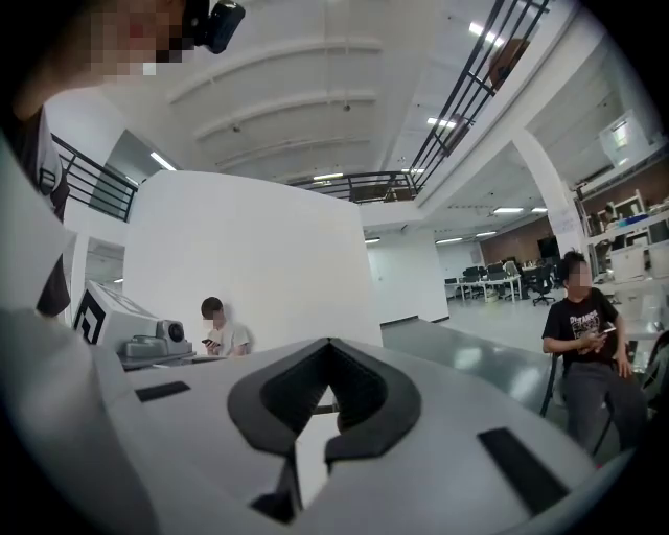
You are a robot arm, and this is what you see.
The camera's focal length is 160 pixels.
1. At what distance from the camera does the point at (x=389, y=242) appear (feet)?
Roughly 15.1 ft from the viewpoint.
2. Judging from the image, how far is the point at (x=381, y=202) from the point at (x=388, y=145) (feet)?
6.7 ft or so.
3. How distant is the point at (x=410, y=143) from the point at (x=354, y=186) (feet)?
About 13.2 ft.
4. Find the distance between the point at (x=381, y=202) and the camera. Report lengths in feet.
Somewhere near 13.1 ft.
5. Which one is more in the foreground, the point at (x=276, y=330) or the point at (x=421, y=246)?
The closer one is the point at (x=276, y=330).
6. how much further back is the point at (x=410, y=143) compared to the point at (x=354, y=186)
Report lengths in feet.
Roughly 3.8 ft.
